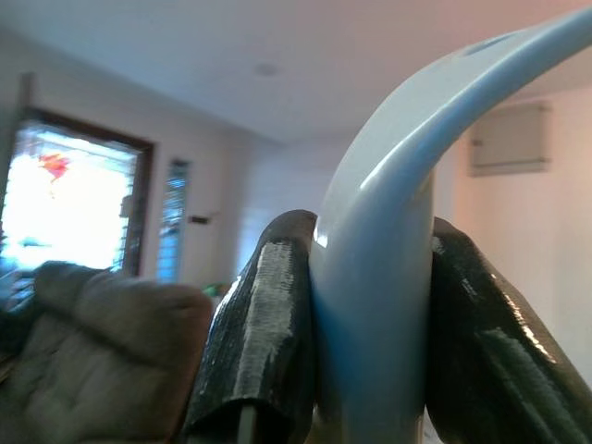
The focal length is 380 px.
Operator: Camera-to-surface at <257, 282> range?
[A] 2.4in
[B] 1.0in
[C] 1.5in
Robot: A
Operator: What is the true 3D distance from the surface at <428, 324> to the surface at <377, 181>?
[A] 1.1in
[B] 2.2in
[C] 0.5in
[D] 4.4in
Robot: A
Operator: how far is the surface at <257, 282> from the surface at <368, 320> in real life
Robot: 0.8in
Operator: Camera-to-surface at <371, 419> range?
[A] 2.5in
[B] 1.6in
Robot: A
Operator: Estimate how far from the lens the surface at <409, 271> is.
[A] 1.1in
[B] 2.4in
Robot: B
